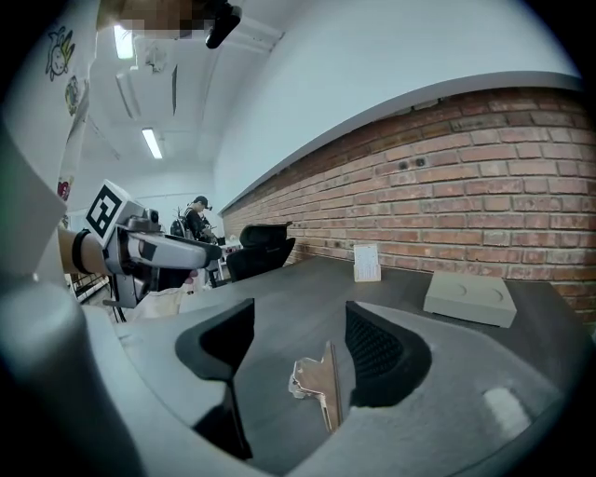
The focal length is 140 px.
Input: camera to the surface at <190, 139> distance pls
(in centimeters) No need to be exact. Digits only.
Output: 236
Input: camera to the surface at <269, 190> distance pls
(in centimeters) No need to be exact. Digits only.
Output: 136
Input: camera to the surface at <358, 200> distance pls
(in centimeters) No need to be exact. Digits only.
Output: 66
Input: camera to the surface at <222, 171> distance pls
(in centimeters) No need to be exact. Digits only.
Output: 243
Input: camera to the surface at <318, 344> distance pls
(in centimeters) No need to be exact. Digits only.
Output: 26
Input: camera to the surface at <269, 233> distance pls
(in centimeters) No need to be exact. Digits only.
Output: 77
